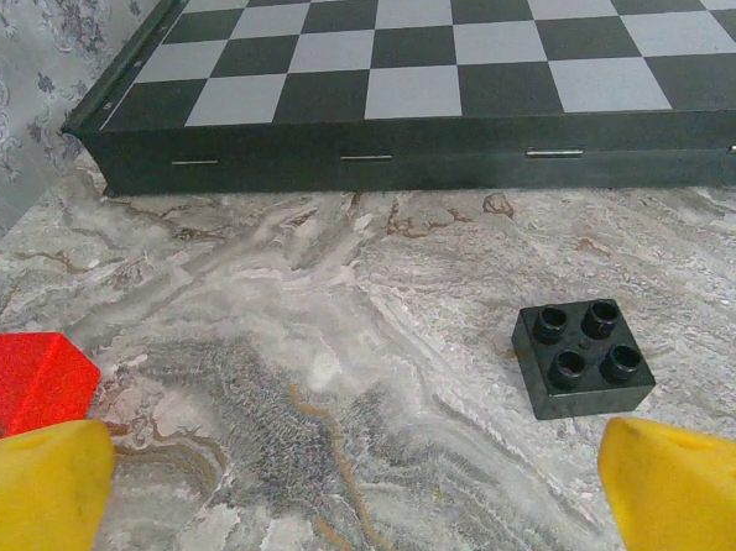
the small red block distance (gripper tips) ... 11.7cm.
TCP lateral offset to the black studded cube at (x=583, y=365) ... Right: 6.8cm.
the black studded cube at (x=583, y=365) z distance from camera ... 14.1cm.
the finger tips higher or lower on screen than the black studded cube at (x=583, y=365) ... Lower.
